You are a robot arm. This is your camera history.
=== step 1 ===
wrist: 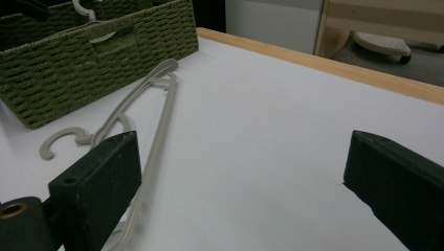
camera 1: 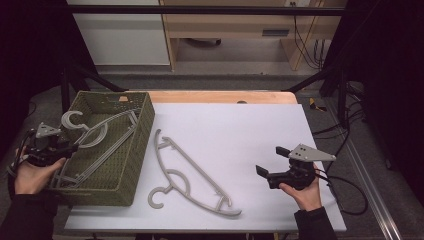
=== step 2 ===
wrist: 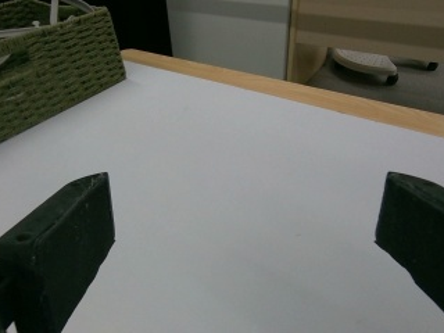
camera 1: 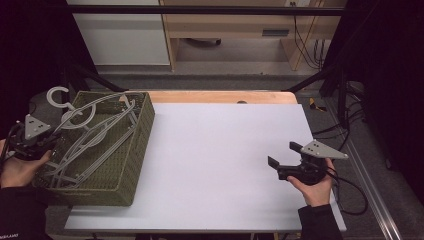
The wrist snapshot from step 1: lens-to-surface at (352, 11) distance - 1.25 m
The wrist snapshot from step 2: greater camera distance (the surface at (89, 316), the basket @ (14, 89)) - the basket @ (14, 89)
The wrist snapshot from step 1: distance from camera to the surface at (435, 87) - 0.39 m
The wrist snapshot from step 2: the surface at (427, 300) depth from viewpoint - 0.22 m
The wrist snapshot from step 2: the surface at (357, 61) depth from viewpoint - 1.73 m
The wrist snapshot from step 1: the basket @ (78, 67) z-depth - 0.38 m
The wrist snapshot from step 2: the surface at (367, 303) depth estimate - 0.22 m
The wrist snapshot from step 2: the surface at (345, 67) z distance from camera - 1.93 m
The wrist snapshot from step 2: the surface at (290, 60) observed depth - 1.51 m
